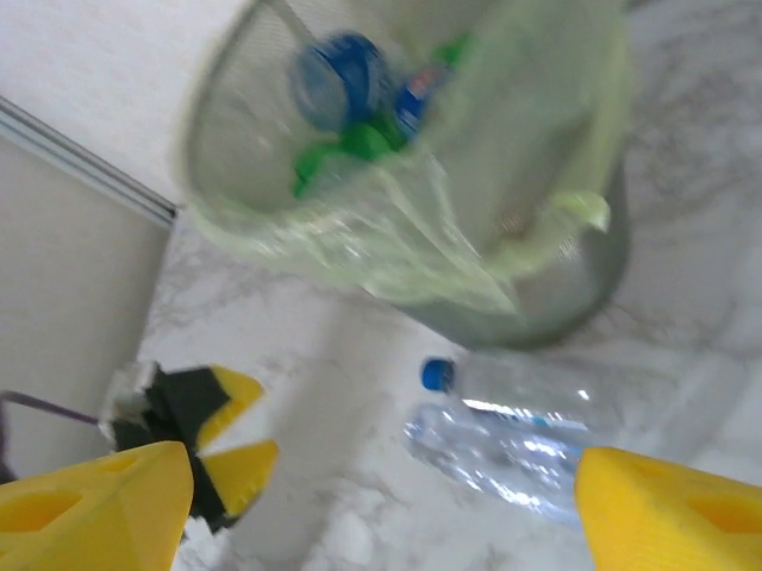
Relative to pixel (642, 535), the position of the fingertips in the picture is higher.
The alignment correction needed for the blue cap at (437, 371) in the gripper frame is 4.6 centimeters right and 16.5 centimeters down.
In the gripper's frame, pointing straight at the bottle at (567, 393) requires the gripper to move down.
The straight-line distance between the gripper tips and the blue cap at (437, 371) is 32.4 centimeters.
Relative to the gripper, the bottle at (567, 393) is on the right.
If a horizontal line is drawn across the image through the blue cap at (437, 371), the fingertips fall below it.
